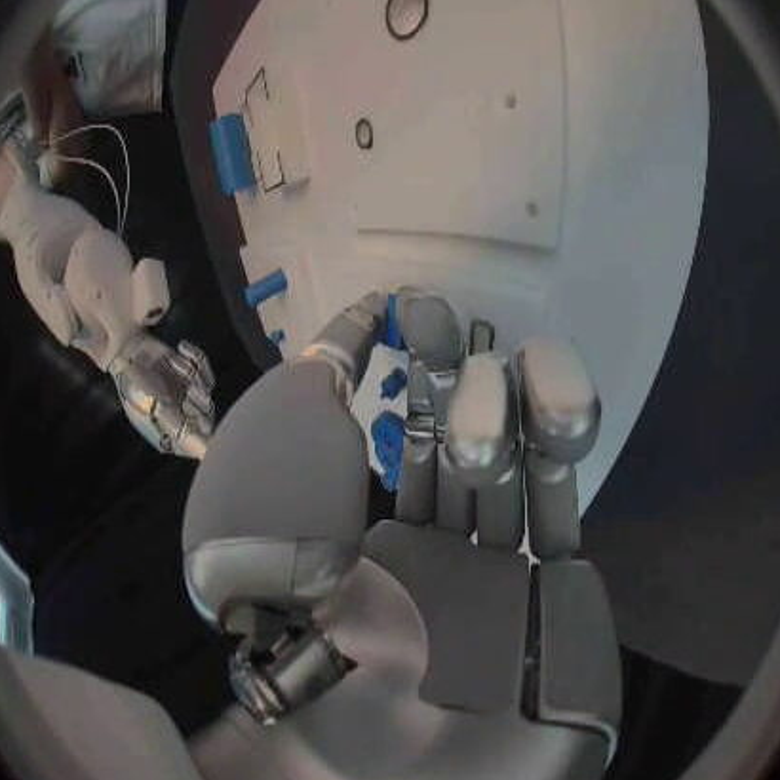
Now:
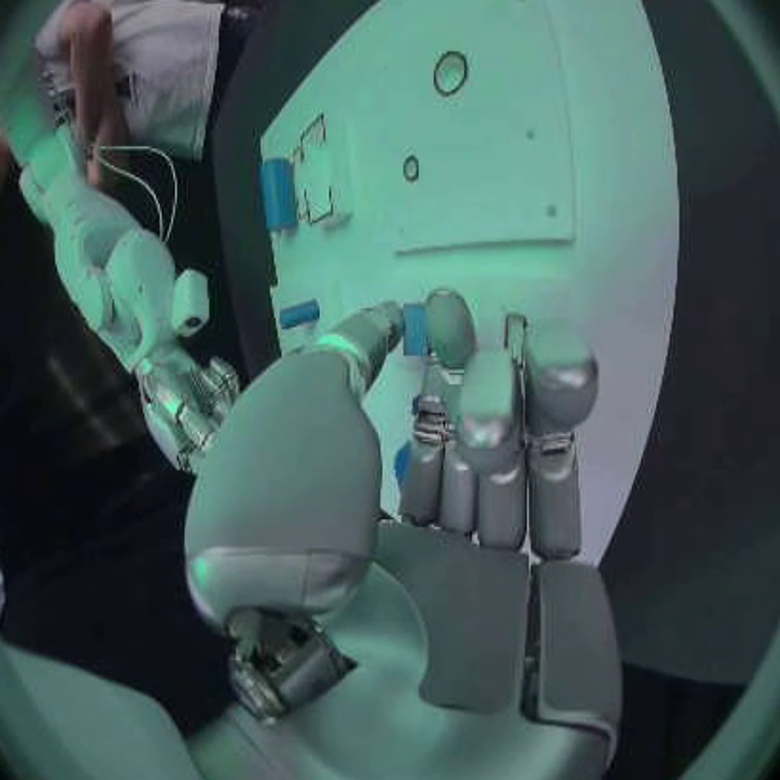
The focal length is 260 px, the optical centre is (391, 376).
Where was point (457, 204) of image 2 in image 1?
[419, 184]
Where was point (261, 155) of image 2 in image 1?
[215, 106]
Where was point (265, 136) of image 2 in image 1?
[216, 85]
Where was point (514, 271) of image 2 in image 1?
[485, 269]
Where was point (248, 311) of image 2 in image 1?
[224, 264]
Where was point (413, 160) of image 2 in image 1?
[366, 125]
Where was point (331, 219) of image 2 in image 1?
[287, 186]
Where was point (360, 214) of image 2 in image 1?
[317, 180]
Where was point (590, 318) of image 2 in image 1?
[570, 338]
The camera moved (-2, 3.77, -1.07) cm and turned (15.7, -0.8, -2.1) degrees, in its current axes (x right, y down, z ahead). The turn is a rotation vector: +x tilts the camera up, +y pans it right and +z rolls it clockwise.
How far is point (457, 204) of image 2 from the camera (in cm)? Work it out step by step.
Match in image 1: (419, 184)
Lens distortion: too large to triangulate
Depth by eye ≈ 12.6 cm
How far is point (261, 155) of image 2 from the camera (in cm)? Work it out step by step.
Match in image 1: (215, 106)
Lens distortion: too large to triangulate
Depth by eye ≈ 26.0 cm
